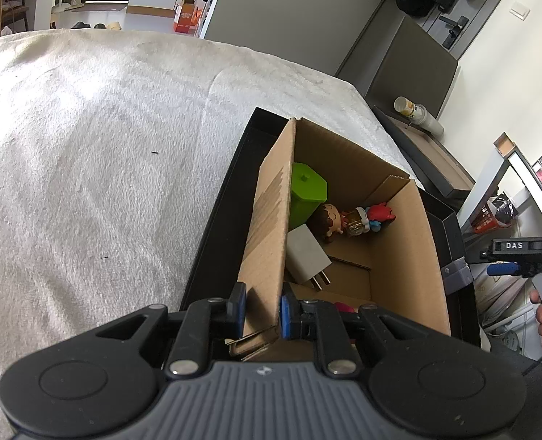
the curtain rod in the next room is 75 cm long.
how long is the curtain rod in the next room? the curtain rod in the next room is 75 cm long.
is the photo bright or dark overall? fairly bright
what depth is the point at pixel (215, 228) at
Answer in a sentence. Measured from the camera, the point at pixel (215, 228) is 23.2 centimeters away.
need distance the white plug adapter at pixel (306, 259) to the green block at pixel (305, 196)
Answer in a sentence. Taking depth into account, the white plug adapter at pixel (306, 259) and the green block at pixel (305, 196) are 5.3 centimeters apart.
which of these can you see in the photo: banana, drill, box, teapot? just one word box
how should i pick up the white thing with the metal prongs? grip it by its white plastic body and avoid bending the prongs.
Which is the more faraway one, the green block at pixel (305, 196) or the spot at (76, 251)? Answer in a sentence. Measured from the camera, the farther of the green block at pixel (305, 196) and the spot at (76, 251) is the green block at pixel (305, 196).
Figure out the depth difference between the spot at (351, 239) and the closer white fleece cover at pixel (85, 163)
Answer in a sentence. Depth-wise, the spot at (351, 239) exceeds the white fleece cover at pixel (85, 163) by 6.6 centimeters.
